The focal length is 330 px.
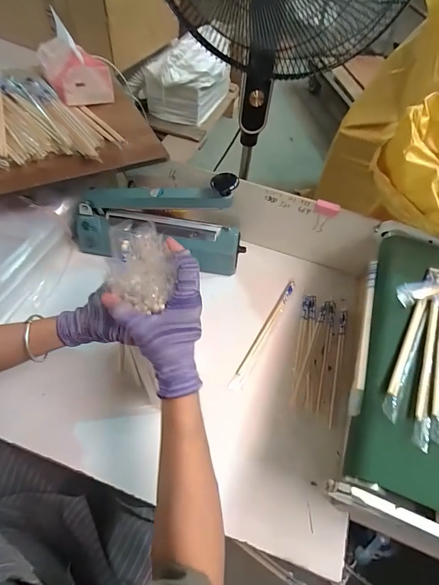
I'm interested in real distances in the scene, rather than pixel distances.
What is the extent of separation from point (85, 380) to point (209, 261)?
0.300 meters

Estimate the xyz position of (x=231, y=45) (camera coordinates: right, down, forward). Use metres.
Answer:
(0.021, -0.426, 0.565)

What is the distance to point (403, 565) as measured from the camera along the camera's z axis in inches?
29.89

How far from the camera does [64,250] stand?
649 mm

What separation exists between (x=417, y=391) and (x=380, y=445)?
0.082 metres

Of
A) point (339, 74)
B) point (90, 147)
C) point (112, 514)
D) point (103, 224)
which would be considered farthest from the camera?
point (339, 74)

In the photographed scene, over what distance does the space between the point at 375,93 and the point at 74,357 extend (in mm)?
1229

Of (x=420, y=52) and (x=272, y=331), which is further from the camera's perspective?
(x=420, y=52)

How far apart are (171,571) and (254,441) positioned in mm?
247

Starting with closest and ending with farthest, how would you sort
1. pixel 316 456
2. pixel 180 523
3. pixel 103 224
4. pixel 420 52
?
pixel 180 523 < pixel 316 456 < pixel 103 224 < pixel 420 52

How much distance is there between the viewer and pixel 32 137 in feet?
1.852

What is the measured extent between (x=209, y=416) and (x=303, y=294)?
0.955 feet

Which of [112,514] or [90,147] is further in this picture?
[90,147]

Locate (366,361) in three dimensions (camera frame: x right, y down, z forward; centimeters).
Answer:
(18.5, 8.7, 41.4)

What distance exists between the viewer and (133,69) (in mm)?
1353

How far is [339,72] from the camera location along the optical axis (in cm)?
185.2

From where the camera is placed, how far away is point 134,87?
1.401 m

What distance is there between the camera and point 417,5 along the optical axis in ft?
4.996

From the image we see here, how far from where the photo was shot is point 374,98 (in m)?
1.105

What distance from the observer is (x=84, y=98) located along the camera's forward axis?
0.639 meters

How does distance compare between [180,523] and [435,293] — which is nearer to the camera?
[180,523]

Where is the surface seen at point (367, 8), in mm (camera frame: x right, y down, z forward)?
(192, -368, 425)

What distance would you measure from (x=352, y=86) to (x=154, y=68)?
3.931 ft
